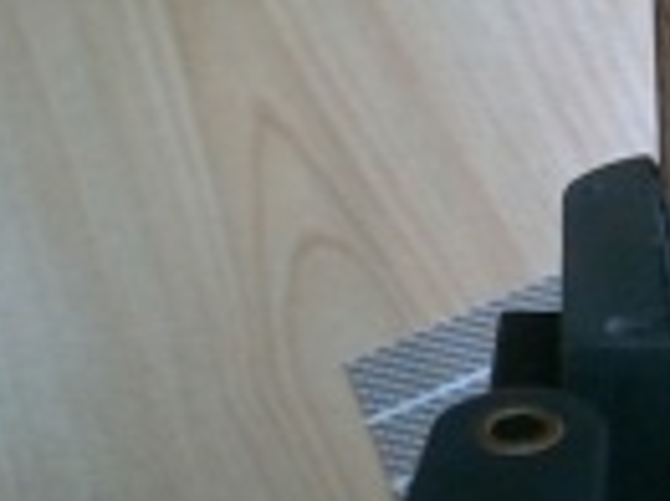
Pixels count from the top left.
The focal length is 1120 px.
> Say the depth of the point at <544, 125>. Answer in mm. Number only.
226
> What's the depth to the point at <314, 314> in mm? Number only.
223
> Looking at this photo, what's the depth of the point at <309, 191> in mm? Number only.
230
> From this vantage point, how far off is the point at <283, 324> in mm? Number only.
223
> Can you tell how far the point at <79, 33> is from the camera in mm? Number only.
250
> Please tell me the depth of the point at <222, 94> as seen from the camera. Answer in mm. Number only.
240
